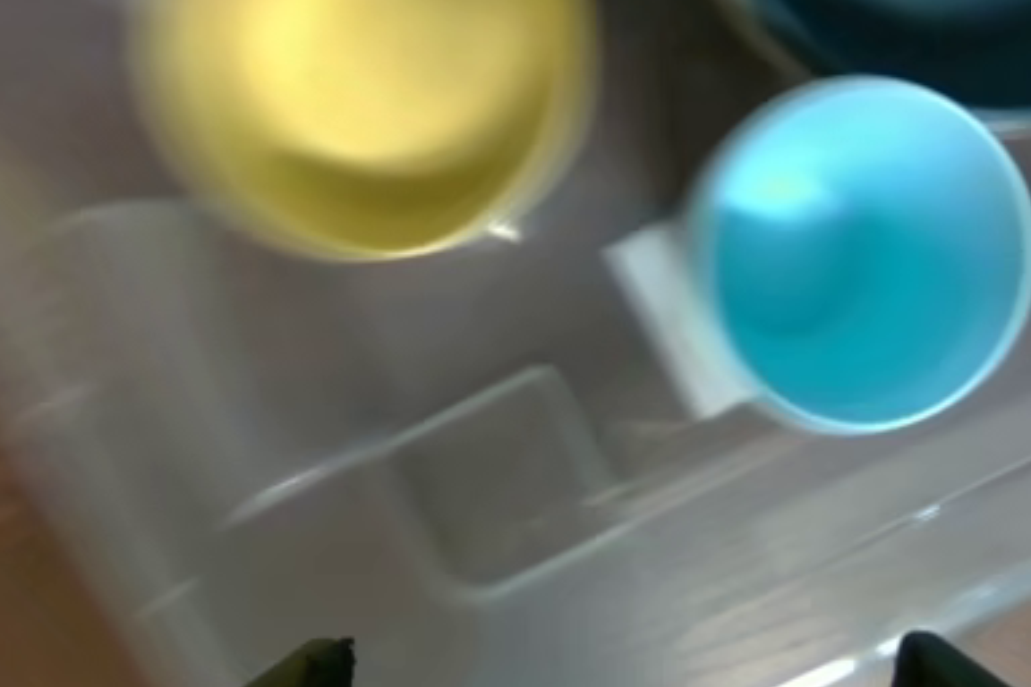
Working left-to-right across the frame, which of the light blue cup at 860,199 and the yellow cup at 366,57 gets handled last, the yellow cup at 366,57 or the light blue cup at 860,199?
the light blue cup
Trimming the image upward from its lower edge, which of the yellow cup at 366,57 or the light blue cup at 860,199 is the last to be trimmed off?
the yellow cup
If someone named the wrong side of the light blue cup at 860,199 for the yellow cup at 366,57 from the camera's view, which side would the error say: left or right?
right
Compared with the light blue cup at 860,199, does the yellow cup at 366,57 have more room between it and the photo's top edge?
no
